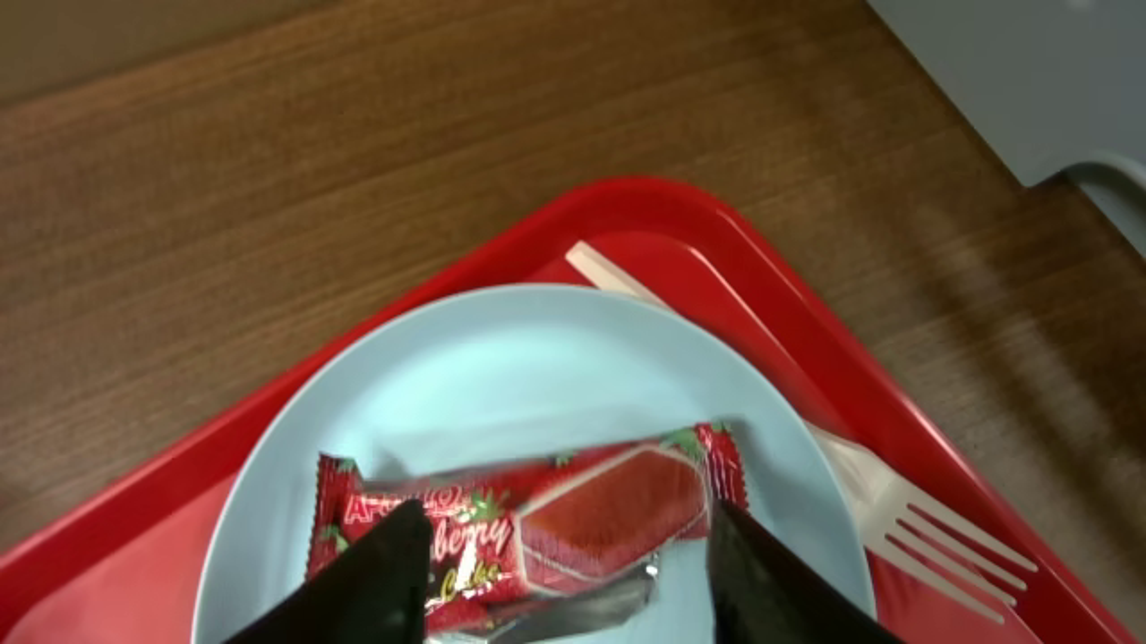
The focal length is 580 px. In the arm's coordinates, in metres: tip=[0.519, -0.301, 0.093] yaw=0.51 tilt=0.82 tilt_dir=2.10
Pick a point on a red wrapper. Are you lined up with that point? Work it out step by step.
Red wrapper: at (550, 521)
Where the gripper would land, going straight down: (573, 533)
Gap right in the image ≈ -0.007 m
Gap up in the image ≈ 0.004 m
Image right, in the arm's axes = (cos(yaw), sin(yaw)) = (cos(0.51), sin(0.51)) = (0.873, 0.488)
Image up, in the arm's axes = (-sin(yaw), cos(yaw)) = (-0.488, 0.873)
Move = gap right × image right + gap up × image up = -0.007 × (0.873, 0.488) + 0.004 × (-0.488, 0.873) = (-0.008, 0.000) m
Target = tip + move = (0.519, -0.301) + (-0.008, 0.000) = (0.511, -0.301) m
Distance to move = √((-0.008)² + 0.000²) = 0.008 m
Lined up (within 0.02 m)? 0.008 < 0.02, so yes
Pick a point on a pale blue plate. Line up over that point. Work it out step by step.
Pale blue plate: at (514, 372)
Where the gripper would land, going straight down: (573, 533)
Gap right in the image ≈ -0.021 m
Gap up in the image ≈ 0.052 m
Image right, in the arm's axes = (cos(yaw), sin(yaw)) = (cos(0.51), sin(0.51)) = (0.873, 0.488)
Image up, in the arm's axes = (-sin(yaw), cos(yaw)) = (-0.488, 0.873)
Move = gap right × image right + gap up × image up = -0.021 × (0.873, 0.488) + 0.052 × (-0.488, 0.873) = (-0.044, 0.035) m
Target = tip + move = (0.519, -0.301) + (-0.044, 0.035) = (0.475, -0.266) m
Distance to move = √((-0.044)² + 0.035²) = 0.056 m
Lined up before moving (within 0.02 m)? 0.056 ≥ 0.02, so no
